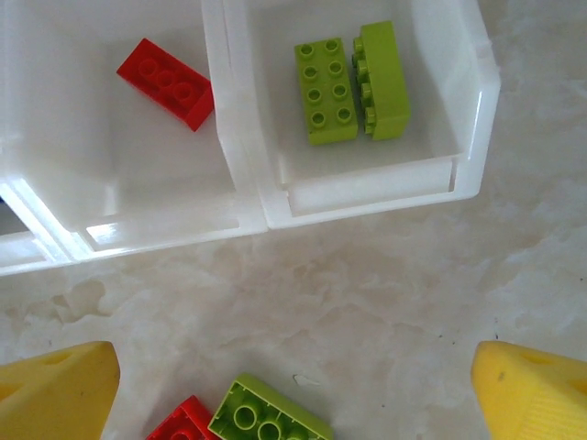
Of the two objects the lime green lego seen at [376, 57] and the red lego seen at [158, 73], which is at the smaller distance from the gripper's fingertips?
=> The lime green lego
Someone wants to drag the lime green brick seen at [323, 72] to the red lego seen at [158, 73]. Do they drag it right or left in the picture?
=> Left
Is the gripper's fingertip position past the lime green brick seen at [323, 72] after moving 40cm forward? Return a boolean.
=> True
